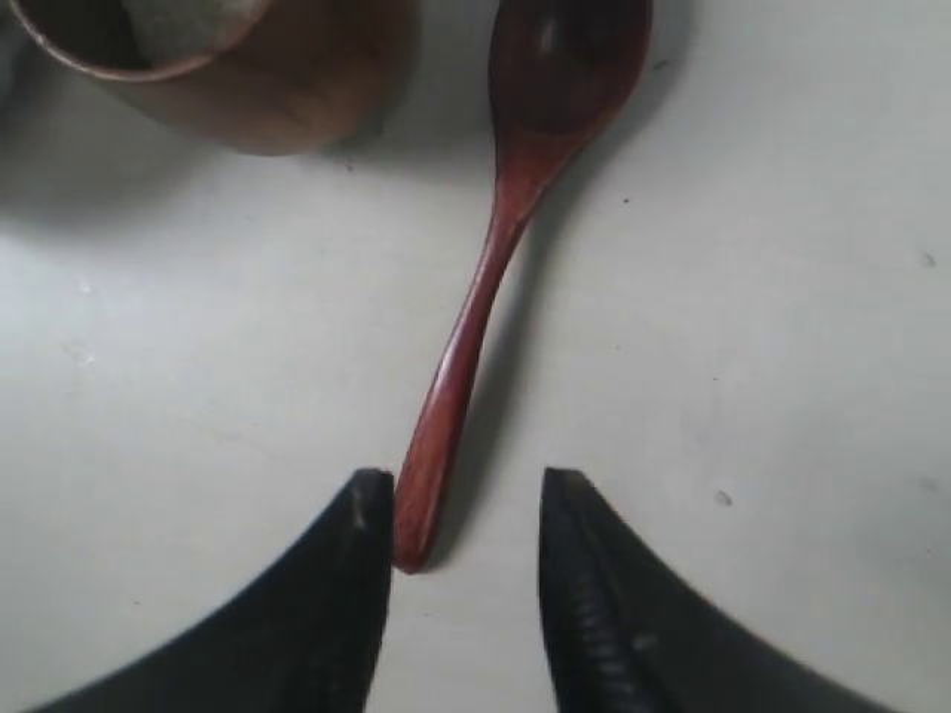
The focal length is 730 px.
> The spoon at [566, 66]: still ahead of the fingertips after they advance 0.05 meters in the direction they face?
Yep
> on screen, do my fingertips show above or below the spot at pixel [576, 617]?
Above
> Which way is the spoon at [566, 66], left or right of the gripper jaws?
right
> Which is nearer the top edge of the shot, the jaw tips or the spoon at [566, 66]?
The spoon at [566, 66]
